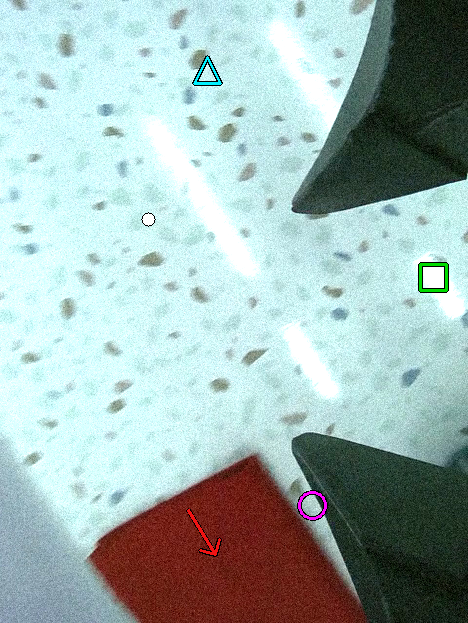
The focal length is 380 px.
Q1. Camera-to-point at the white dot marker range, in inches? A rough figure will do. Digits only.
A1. 14

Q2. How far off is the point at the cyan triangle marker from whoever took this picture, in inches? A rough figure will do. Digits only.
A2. 14

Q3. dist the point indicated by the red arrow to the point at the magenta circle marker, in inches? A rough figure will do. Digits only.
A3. 4

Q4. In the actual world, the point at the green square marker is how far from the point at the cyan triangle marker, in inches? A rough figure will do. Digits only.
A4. 11

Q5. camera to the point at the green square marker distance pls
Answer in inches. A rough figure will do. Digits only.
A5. 13

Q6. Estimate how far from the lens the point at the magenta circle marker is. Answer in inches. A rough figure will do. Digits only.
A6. 15

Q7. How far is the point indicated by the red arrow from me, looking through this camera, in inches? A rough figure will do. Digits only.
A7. 15

